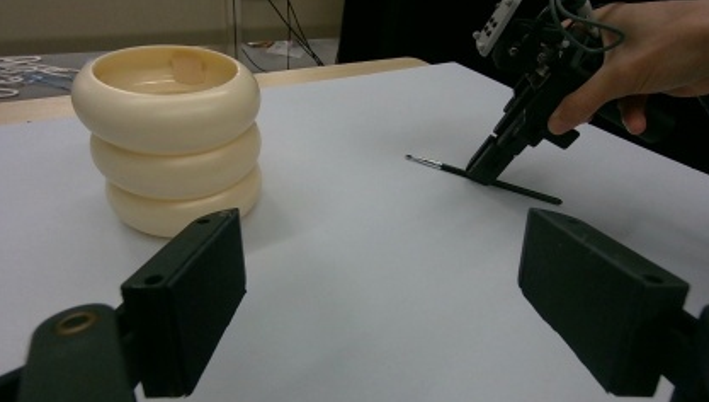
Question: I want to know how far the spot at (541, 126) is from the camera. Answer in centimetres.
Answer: approx. 28.4 centimeters

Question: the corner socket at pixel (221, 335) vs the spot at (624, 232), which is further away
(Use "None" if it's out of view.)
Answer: None

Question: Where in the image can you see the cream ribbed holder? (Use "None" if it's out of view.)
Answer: (167, 133)

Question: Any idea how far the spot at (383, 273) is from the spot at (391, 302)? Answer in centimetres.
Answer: approx. 2.3 centimeters

